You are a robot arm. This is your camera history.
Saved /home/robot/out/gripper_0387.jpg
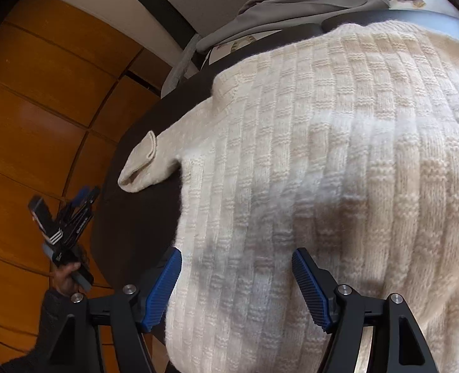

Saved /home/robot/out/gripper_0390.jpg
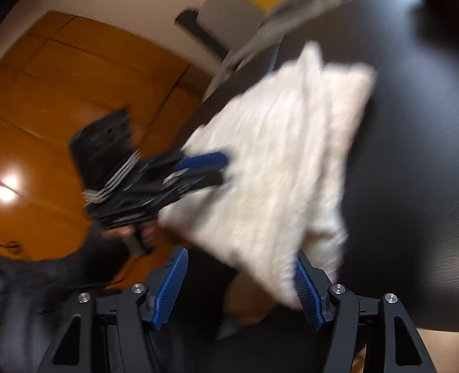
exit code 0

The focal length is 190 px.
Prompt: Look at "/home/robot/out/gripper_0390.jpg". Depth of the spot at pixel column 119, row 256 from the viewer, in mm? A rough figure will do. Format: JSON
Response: {"value_mm": 292}

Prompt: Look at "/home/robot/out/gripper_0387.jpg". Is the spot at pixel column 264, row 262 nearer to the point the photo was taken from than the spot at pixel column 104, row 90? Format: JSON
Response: {"value": true}

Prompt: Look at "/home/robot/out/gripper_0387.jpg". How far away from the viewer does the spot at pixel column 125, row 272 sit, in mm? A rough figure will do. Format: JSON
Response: {"value_mm": 326}

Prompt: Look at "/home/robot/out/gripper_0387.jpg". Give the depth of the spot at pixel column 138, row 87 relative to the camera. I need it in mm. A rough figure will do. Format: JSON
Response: {"value_mm": 1017}

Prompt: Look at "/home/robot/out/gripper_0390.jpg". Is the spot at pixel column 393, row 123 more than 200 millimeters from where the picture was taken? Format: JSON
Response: {"value": false}

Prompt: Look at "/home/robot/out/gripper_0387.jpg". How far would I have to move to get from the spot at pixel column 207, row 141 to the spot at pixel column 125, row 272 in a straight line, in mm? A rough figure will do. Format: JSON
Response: {"value_mm": 303}

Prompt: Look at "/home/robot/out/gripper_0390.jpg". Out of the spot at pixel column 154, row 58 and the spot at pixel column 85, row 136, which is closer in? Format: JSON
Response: {"value": "spot at pixel column 85, row 136"}

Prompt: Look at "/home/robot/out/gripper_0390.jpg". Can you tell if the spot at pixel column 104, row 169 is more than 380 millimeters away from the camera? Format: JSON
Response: {"value": false}

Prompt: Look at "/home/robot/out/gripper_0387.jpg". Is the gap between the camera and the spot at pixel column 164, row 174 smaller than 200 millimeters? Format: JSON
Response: {"value": false}

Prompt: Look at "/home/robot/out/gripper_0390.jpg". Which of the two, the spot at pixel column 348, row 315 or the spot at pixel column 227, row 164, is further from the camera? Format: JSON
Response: {"value": "spot at pixel column 227, row 164"}

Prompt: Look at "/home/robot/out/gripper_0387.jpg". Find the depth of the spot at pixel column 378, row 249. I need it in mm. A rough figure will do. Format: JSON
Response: {"value_mm": 81}

